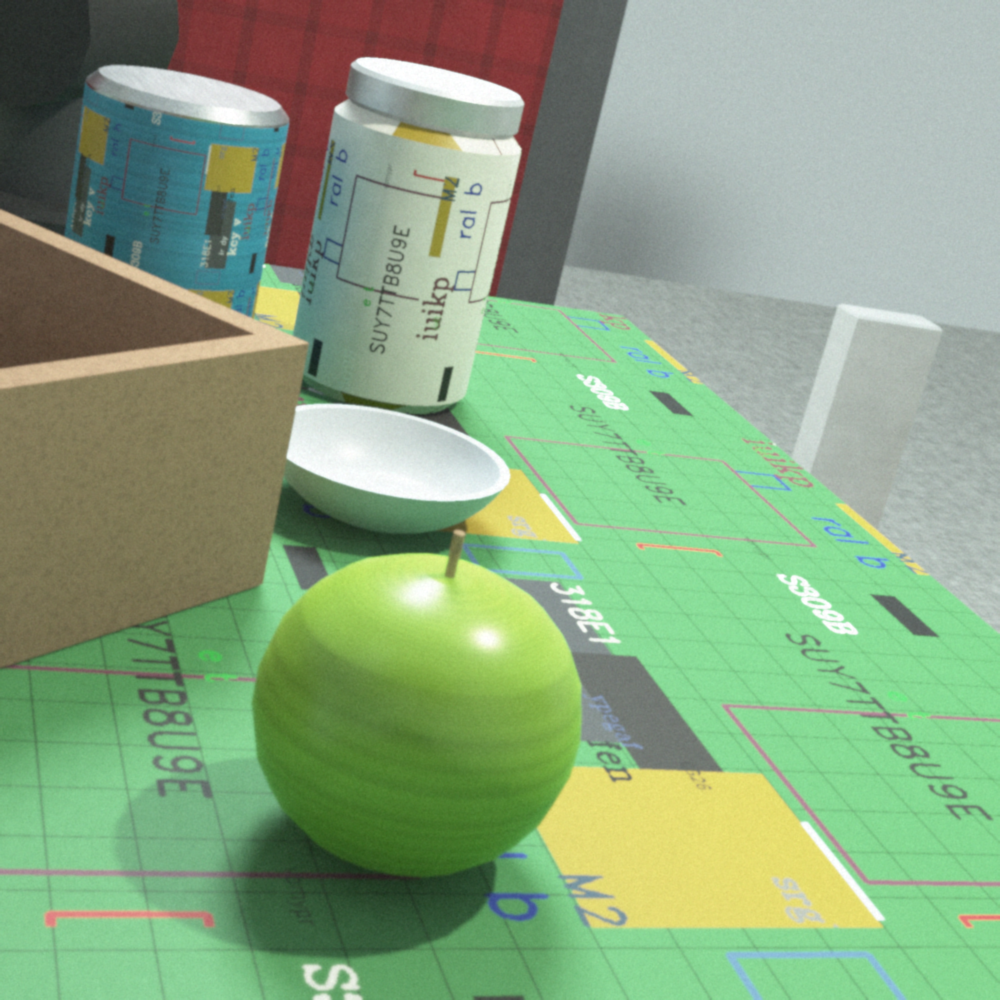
The vector from the jar at (406, 235) to the point at (470, 199) has a length of 2.8 centimetres.
The vector from the point at (523, 856) to the bowl at (389, 466) has a length of 22.9 centimetres.
The vector from the point at (83, 764) to the point at (295, 761) has a length of 6.6 centimetres.
The vector from the point at (486, 579) to the point at (286, 278) has a length of 49.5 centimetres.
Seen from the camera, the point at (523, 856) lies at a depth of 38.6 centimetres.
